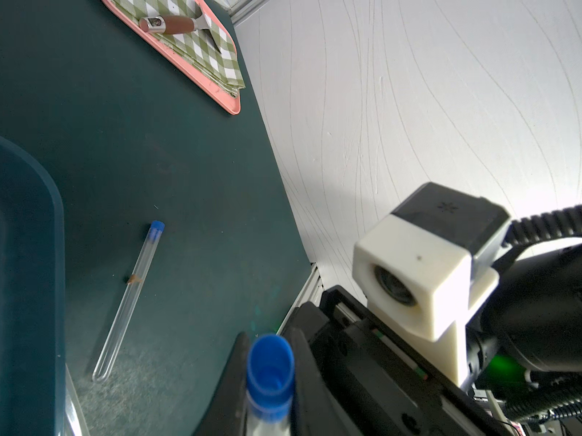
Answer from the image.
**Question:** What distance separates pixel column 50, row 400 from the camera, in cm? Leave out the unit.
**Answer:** 14.0

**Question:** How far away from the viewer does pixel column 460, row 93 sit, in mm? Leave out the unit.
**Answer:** 562

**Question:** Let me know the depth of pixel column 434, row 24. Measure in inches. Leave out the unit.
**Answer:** 21.5

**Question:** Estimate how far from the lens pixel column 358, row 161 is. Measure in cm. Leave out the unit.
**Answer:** 66.2

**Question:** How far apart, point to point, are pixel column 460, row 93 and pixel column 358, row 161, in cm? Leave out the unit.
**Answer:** 24.3

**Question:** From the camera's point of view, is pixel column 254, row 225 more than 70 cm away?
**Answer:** No.

